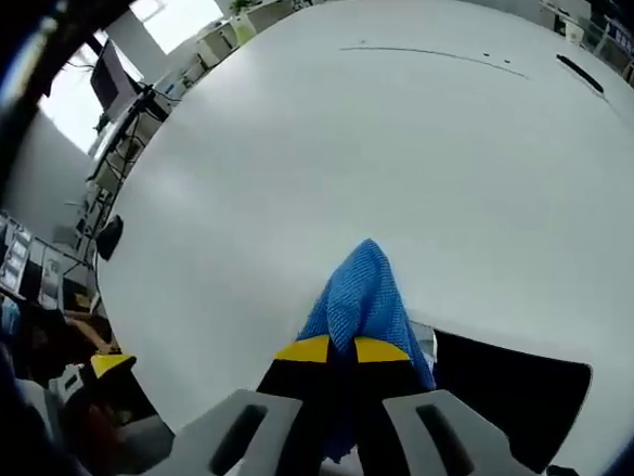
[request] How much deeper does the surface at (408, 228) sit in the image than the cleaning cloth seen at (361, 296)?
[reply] Approximately 1.6 inches
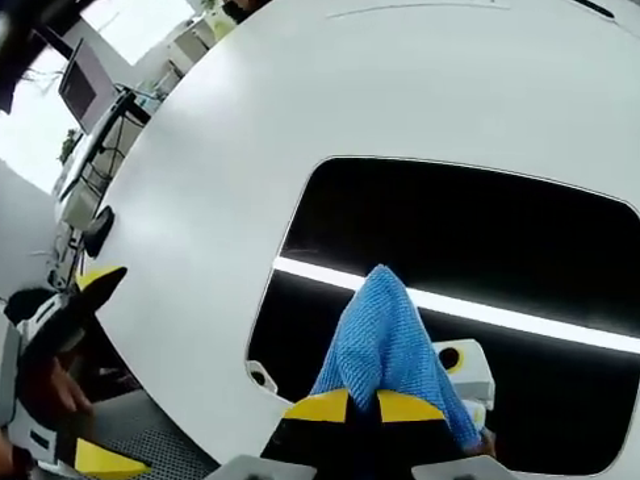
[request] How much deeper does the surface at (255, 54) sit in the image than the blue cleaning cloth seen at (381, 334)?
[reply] Approximately 12.5 inches
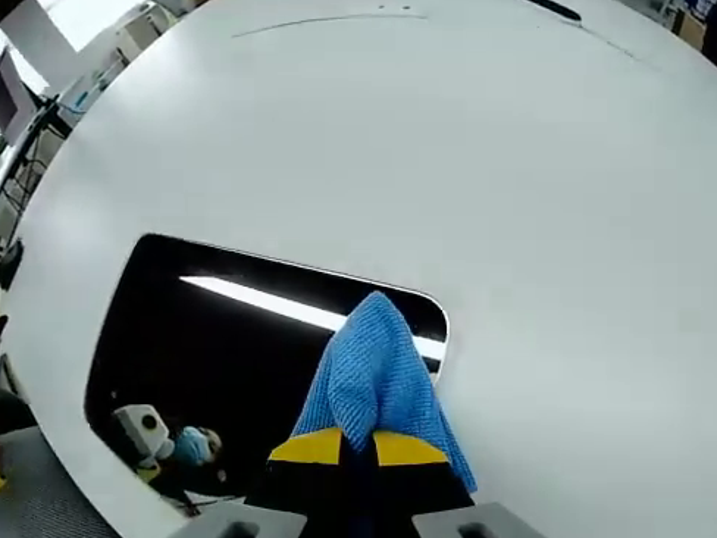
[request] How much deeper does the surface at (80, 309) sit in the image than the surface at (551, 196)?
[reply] Approximately 1.3 inches
